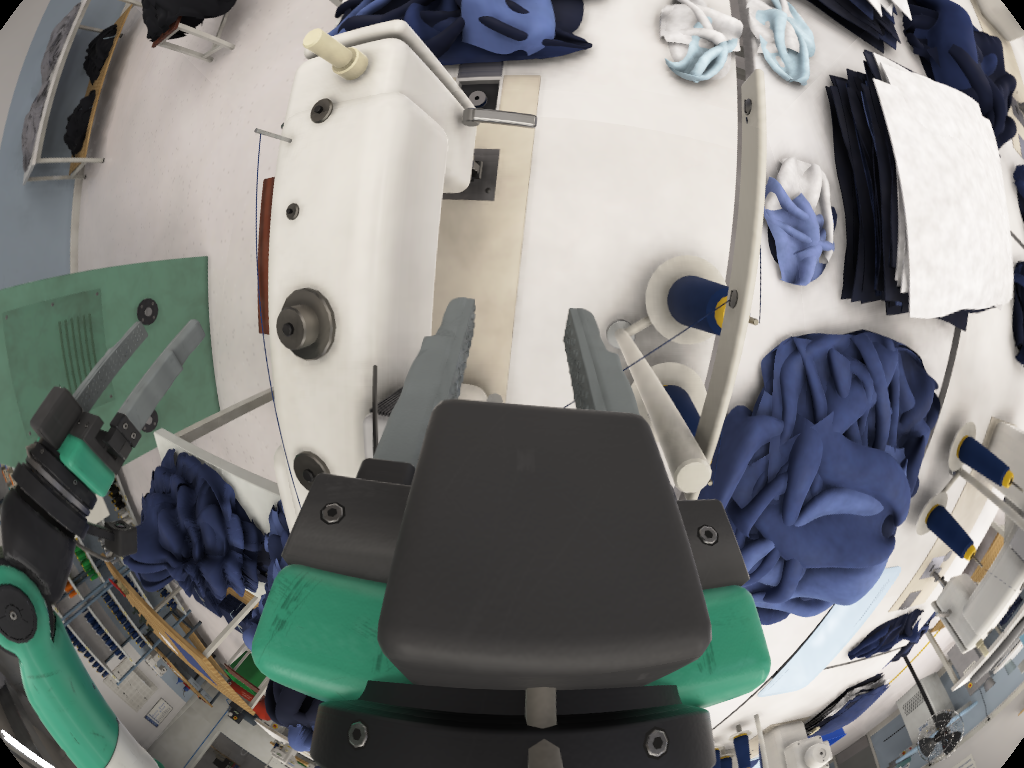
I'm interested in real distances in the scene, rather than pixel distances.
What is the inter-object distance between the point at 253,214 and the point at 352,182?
1.63m

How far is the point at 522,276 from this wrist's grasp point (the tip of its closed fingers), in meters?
0.25

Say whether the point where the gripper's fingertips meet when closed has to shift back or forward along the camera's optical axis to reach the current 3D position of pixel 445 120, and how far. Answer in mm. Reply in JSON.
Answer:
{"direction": "forward", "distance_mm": 53}

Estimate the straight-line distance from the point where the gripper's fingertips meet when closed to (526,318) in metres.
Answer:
0.25

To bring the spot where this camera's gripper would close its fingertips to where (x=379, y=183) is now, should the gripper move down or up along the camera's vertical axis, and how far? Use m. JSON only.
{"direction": "up", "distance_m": 0.074}

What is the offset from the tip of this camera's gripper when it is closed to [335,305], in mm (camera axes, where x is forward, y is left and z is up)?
(17, 99, 13)

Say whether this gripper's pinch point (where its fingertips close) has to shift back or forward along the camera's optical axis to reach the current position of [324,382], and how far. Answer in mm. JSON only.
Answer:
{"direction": "forward", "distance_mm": 33}

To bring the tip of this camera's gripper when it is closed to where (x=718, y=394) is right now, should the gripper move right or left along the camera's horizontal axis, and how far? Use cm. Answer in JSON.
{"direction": "right", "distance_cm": 7.0}

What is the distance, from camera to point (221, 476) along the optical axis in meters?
0.63

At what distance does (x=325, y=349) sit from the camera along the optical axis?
0.618 feet

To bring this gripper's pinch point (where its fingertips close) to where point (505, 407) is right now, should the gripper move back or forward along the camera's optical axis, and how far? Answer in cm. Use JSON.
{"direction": "back", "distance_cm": 11.6}

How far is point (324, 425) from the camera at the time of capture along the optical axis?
0.684ft

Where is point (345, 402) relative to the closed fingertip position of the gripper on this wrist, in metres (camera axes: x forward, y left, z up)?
(0.034, 0.099, -0.040)

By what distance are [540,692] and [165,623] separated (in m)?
2.89

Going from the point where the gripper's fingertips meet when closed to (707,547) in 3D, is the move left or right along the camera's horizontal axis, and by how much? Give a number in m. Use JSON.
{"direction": "right", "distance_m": 0.031}

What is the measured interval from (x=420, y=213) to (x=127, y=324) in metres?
1.75

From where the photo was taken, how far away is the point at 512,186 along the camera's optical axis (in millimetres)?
368

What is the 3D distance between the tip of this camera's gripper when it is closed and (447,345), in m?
0.05

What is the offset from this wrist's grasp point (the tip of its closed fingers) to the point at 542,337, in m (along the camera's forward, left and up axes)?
(0.248, -0.030, 0.023)

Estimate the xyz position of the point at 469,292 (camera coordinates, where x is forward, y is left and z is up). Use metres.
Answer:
(0.412, 0.048, 0.103)
